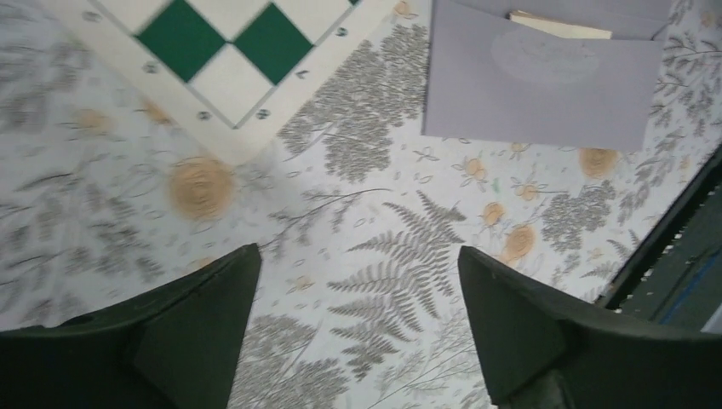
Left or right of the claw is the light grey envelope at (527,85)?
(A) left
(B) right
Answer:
(B) right
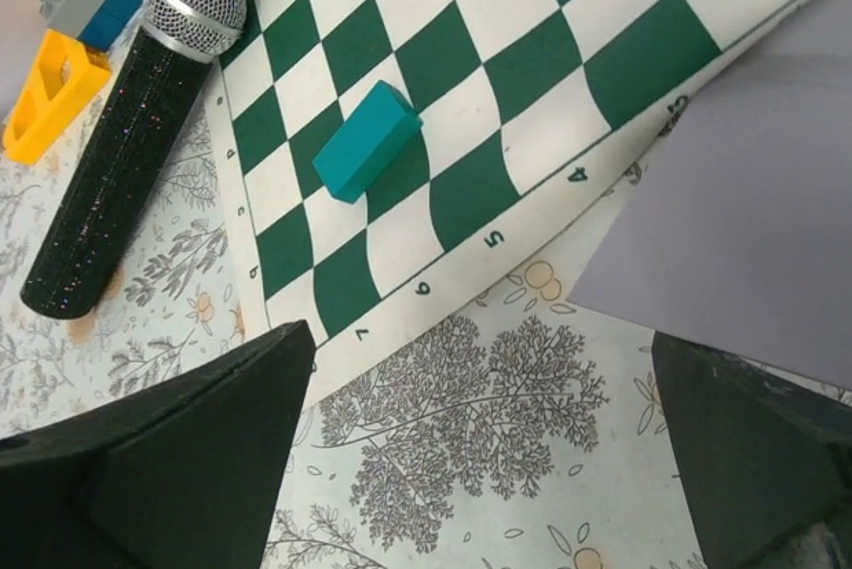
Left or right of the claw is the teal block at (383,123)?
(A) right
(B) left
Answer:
(B) left
